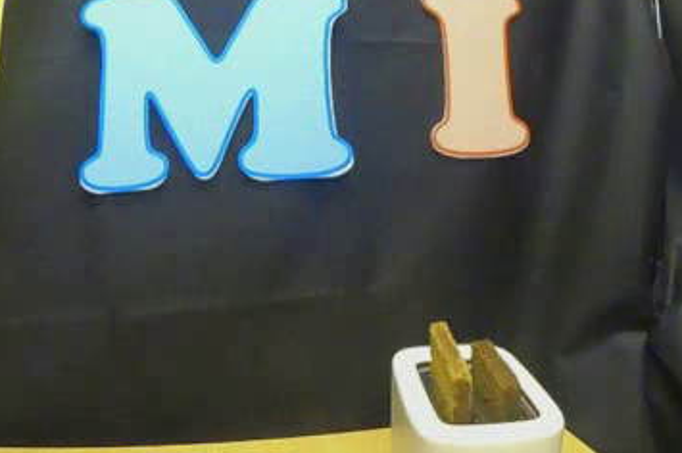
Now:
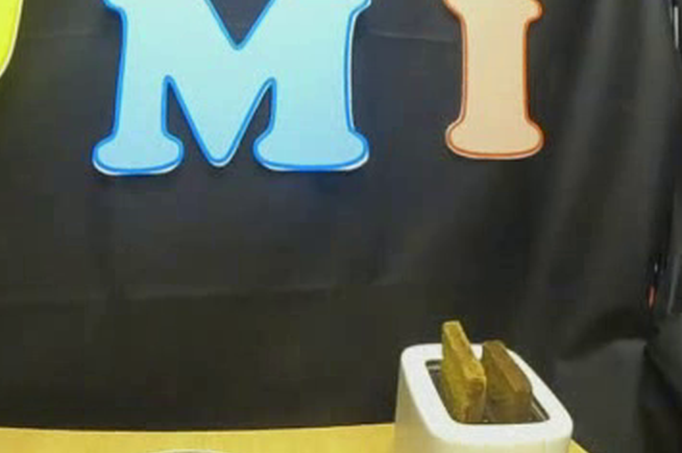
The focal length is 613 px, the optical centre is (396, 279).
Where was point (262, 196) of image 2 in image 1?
[250, 207]
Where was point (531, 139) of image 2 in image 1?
[517, 136]
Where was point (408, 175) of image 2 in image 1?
[395, 179]
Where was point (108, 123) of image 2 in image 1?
[93, 142]
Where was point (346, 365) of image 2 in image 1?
[342, 372]
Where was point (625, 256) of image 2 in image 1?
[620, 249]
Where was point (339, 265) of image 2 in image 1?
[331, 272]
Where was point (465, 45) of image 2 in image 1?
[446, 45]
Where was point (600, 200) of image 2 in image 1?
[592, 194]
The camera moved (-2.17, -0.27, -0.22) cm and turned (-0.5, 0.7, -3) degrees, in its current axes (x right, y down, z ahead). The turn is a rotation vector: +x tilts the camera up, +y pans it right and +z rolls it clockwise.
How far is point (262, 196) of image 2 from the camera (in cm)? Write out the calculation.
Same point in image 1: (250, 207)
Lens distortion: too large to triangulate
Depth by eye ~ 84.7 cm
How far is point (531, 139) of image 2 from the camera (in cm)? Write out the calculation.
Same point in image 1: (517, 136)
Lens distortion: too large to triangulate
Depth by eye ~ 97.7 cm
